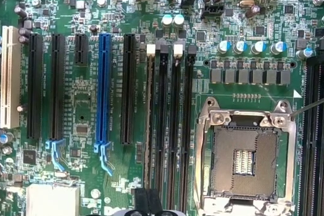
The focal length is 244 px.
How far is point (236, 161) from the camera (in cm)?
19.7
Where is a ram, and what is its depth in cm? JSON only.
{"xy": [150, 120], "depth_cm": 20.2}
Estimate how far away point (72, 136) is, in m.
0.213
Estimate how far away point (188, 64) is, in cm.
19.5
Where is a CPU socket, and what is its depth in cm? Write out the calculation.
Pixel: (244, 160)
Opposite edges: (195, 162), (294, 166)
Size in the image = √((294 − 195)² + (166 − 162)²) = 99 px
Physical size ≈ 7.8 cm
Distance from the camera = focal length × physical size ÷ size in the image = 244 × 7.8 ÷ 99 = 19.2 cm
